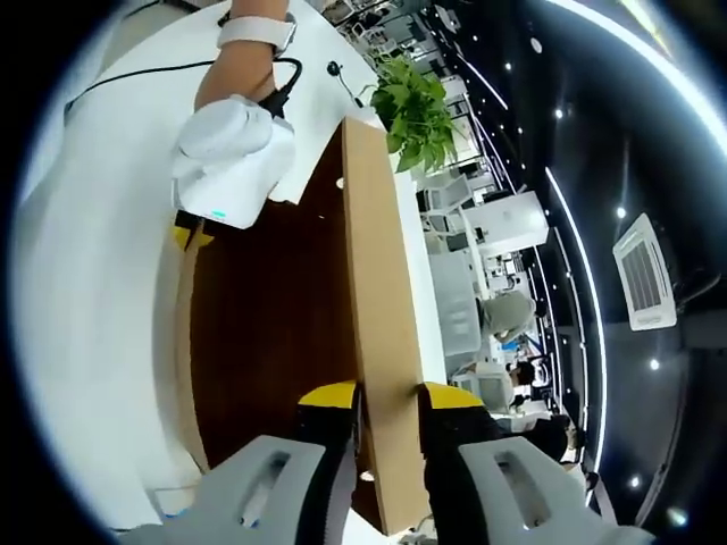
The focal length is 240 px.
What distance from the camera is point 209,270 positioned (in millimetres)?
252

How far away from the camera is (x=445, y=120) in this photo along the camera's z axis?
519 mm

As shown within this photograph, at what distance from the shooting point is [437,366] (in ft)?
2.810

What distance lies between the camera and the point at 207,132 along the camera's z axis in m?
0.079

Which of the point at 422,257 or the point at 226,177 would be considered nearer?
the point at 226,177

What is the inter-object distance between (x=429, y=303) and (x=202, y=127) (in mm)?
907

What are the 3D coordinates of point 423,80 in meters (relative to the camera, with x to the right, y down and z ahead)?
(0.118, -0.506, 0.455)

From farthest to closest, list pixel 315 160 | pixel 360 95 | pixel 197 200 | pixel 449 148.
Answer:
pixel 360 95
pixel 449 148
pixel 315 160
pixel 197 200

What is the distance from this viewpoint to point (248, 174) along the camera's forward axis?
119 mm

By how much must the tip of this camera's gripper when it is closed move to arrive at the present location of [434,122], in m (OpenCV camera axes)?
(0.138, -0.458, 0.391)

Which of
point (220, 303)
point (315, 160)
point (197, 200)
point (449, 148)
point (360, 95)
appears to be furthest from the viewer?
point (360, 95)

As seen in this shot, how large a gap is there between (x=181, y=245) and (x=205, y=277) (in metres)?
0.054

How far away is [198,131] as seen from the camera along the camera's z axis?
77 millimetres

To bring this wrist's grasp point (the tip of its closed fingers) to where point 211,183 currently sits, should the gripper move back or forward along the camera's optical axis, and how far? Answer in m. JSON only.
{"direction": "back", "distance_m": 0.025}

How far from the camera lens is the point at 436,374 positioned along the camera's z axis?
82.3cm

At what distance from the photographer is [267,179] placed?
0.135 metres

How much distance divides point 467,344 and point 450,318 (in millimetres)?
137

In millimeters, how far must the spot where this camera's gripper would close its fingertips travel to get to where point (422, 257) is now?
869

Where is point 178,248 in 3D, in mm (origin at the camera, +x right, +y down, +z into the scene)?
(-231, -33, 207)

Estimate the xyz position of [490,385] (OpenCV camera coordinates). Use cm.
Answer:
(104.2, 100.8, 187.2)

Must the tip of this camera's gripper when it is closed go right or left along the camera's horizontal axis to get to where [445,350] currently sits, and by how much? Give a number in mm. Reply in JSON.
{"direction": "right", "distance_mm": 280}

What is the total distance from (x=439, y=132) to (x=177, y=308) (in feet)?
2.174

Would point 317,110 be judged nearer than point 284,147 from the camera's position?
No

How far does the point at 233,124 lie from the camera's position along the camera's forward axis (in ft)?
0.281

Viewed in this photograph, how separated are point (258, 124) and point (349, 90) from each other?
95.6 centimetres

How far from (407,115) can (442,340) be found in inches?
33.46

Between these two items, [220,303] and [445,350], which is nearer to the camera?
[220,303]
